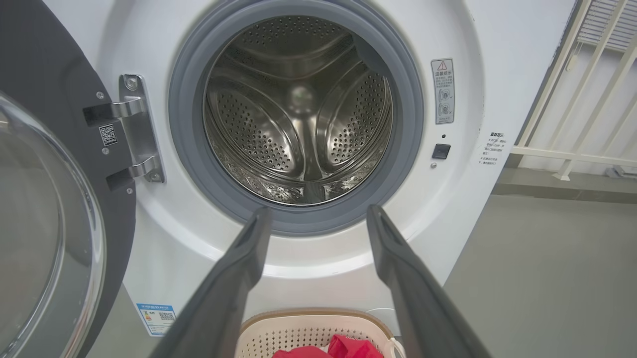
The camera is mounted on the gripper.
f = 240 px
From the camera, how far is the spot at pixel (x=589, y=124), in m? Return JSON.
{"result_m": 1.303}
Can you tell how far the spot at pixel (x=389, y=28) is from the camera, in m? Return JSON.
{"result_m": 0.278}
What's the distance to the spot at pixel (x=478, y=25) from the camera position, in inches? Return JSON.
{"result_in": 10.4}
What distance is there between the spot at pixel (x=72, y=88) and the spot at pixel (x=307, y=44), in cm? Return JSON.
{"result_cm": 47.3}
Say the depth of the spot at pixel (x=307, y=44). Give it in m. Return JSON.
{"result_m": 0.559}
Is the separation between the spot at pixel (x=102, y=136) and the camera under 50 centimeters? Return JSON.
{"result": true}
